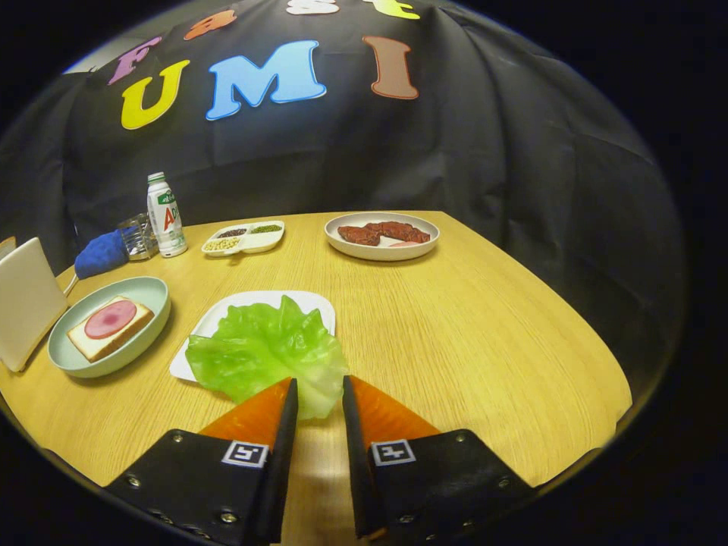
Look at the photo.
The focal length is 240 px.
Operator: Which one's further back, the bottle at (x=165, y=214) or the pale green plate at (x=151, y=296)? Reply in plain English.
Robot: That's the bottle.
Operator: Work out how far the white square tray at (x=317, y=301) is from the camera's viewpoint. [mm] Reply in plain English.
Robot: 255 millimetres or so.
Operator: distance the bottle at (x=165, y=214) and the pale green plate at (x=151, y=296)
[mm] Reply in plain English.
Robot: Straight line: 231 millimetres.
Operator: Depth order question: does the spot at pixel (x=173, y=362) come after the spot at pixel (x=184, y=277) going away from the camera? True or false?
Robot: false
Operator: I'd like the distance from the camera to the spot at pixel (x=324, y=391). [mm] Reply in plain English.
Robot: About 135 millimetres.
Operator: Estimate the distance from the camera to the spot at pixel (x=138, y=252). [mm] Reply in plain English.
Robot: 366 millimetres from the camera.
